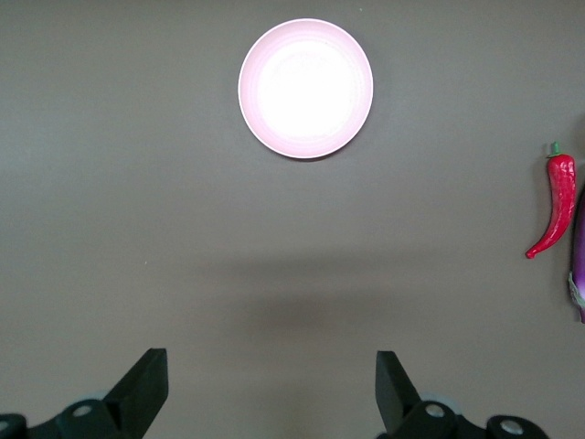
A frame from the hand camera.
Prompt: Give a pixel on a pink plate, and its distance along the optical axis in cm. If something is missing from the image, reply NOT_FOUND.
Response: [305, 89], 53 centimetres

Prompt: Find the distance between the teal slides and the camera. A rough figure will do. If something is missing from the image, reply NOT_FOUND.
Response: NOT_FOUND

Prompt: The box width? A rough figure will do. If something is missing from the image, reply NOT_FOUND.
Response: NOT_FOUND

